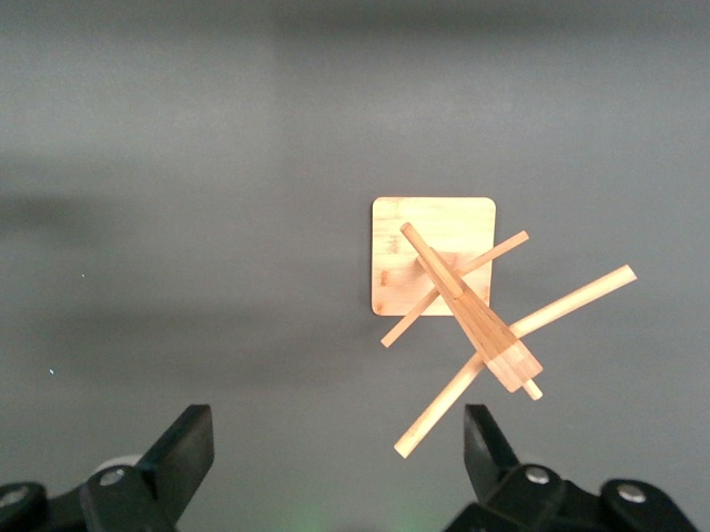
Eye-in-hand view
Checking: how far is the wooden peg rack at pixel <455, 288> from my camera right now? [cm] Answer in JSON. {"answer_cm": 35.5}
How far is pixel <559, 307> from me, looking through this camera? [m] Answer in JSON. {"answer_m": 0.260}
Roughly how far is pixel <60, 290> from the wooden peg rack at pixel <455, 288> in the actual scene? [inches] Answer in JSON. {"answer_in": 21.6}
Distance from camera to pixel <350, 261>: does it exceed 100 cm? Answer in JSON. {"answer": false}
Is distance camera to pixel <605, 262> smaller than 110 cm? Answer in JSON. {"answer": true}
